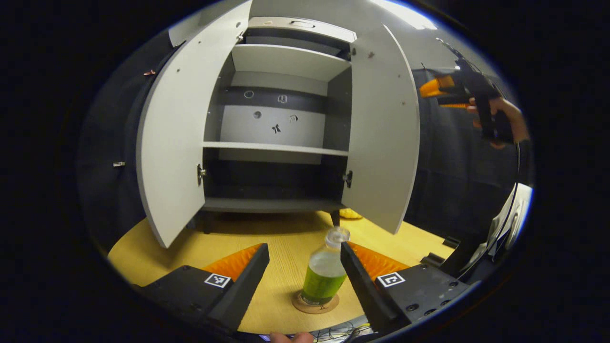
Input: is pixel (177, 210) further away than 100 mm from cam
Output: Yes.
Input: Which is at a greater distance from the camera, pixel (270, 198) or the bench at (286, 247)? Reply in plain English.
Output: I think pixel (270, 198).
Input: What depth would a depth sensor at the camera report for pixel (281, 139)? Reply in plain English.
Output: 699 mm or so.
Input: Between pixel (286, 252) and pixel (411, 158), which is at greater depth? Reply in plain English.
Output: That's pixel (286, 252).
